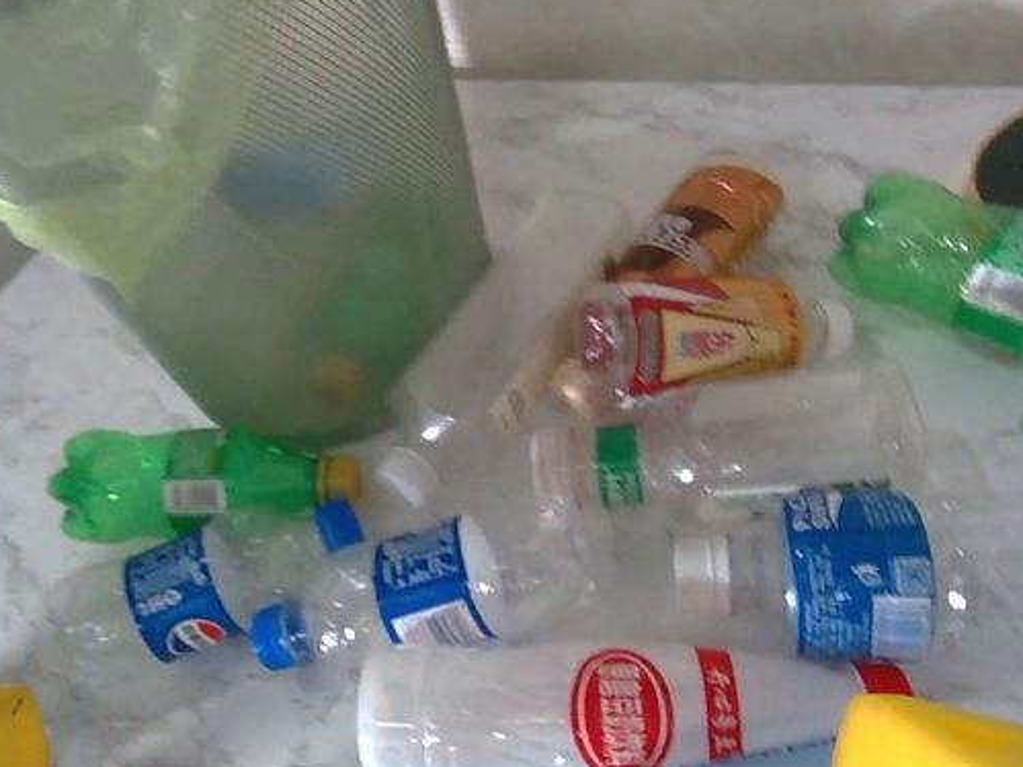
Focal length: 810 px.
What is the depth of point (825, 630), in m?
0.293
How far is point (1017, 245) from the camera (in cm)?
35.4
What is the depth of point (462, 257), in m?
0.432
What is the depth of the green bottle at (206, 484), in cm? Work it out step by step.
Physical span ≈ 16.6 cm
Opposite edges: (50, 488), (359, 482)
Span in the image = √((359 − 50)² + (488 − 482)²) = 309 px
Distance from the camera = focal length × physical span / span in the image = 810 × 16.6 / 309 = 43.5 cm
